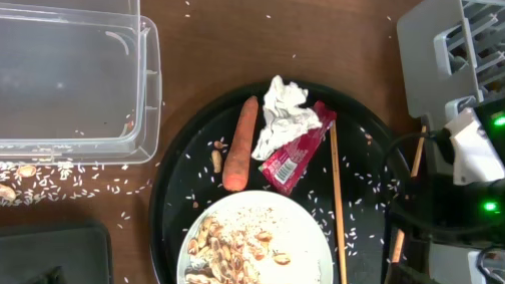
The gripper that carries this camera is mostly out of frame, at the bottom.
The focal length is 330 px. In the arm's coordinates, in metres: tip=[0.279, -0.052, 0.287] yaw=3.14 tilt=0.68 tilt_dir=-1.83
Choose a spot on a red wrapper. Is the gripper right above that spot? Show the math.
Red wrapper: at (283, 168)
Spot straight below the gripper: (176, 245)
Error right in the image ≈ 0.130 m
Error up in the image ≈ 0.096 m
Image right, in the arm's axes = (cos(yaw), sin(yaw)) = (cos(3.14), sin(3.14)) = (-1.000, 0.002)
Image up, in the arm's axes = (-sin(yaw), cos(yaw)) = (-0.002, -1.000)
Move = error right · image right + error up · image up = 0.130 · (-1.000, 0.002) + 0.096 · (-0.002, -1.000) = (-0.130, -0.096) m
Goal = tip + move = (0.279, -0.052) + (-0.130, -0.096) = (0.149, -0.148) m
Distance to move = √((-0.130)² + (-0.096)²) = 0.162 m
Lined up (within 0.02 m)? 0.162 ≥ 0.02, so no
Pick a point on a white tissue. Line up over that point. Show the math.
White tissue: at (292, 120)
Spot straight below the gripper: (176, 245)
Error right in the image ≈ 0.136 m
Error up in the image ≈ 0.152 m
Image right, in the arm's axes = (cos(yaw), sin(yaw)) = (cos(3.14), sin(3.14)) = (-1.000, 0.002)
Image up, in the arm's axes = (-sin(yaw), cos(yaw)) = (-0.002, -1.000)
Move = error right · image right + error up · image up = 0.136 · (-1.000, 0.002) + 0.152 · (-0.002, -1.000) = (-0.136, -0.152) m
Goal = tip + move = (0.279, -0.052) + (-0.136, -0.152) = (0.143, -0.204) m
Distance to move = √((-0.136)² + (-0.152)²) = 0.204 m
Lined up before the move (within 0.02 m)? 0.204 ≥ 0.02, so no
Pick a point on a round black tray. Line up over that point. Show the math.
Round black tray: at (186, 182)
Spot straight below the gripper: (176, 245)
Error right in the image ≈ 0.010 m
Error up in the image ≈ 0.074 m
Image right, in the arm's axes = (cos(yaw), sin(yaw)) = (cos(3.14), sin(3.14)) = (-1.000, 0.002)
Image up, in the arm's axes = (-sin(yaw), cos(yaw)) = (-0.002, -1.000)
Move = error right · image right + error up · image up = 0.010 · (-1.000, 0.002) + 0.074 · (-0.002, -1.000) = (-0.010, -0.074) m
Goal = tip + move = (0.279, -0.052) + (-0.010, -0.074) = (0.269, -0.126) m
Distance to move = √((-0.010)² + (-0.074)²) = 0.075 m
Lined up before the move (within 0.02 m)? 0.075 ≥ 0.02, so no
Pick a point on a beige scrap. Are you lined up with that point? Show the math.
Beige scrap: at (2, 191)
Spot straight below the gripper: (176, 245)
Error right in the image ≈ -0.191 m
Error up in the image ≈ 0.056 m
Image right, in the arm's axes = (cos(yaw), sin(yaw)) = (cos(3.14), sin(3.14)) = (-1.000, 0.002)
Image up, in the arm's axes = (-sin(yaw), cos(yaw)) = (-0.002, -1.000)
Move = error right · image right + error up · image up = -0.191 · (-1.000, 0.002) + 0.056 · (-0.002, -1.000) = (0.191, -0.056) m
Goal = tip + move = (0.279, -0.052) + (0.191, -0.056) = (0.470, -0.108) m
Distance to move = √(0.191² + (-0.056)²) = 0.199 m
Lined up (within 0.02 m)? 0.199 ≥ 0.02, so no
